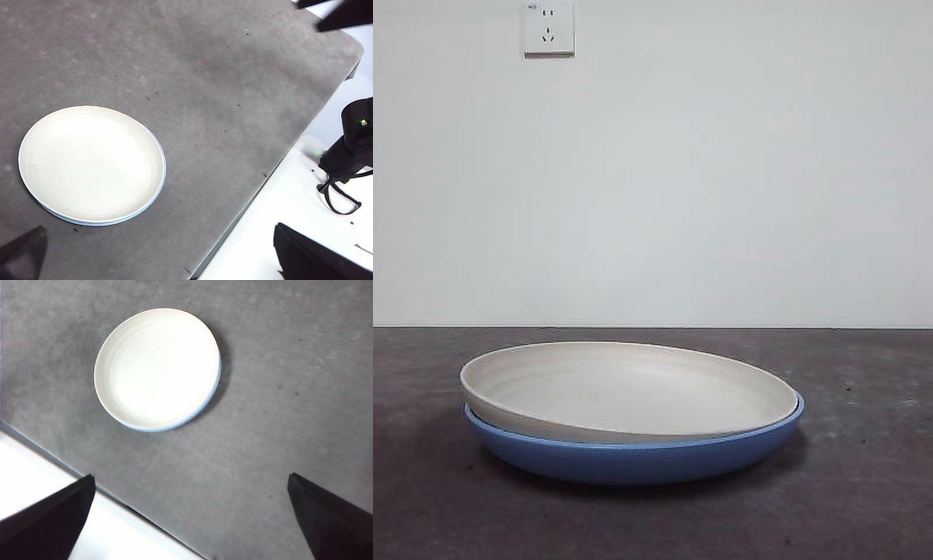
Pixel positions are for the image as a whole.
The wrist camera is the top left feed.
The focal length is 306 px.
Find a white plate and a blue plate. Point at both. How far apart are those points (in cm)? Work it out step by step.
White plate: pixel (91, 162), depth ≈ 46.9 cm
Blue plate: pixel (103, 223), depth ≈ 41.4 cm
Difference in the image plane ≈ 8.7 cm
Depth difference = 46.9 − 41.4 = 5.5 cm
Straight-line distance = √(difference in the image plane² + depth difference²) = √(8.7² + 5.5²) = 10.3 cm
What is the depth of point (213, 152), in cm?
53.4
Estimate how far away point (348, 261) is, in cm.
9.0
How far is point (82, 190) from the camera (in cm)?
43.9
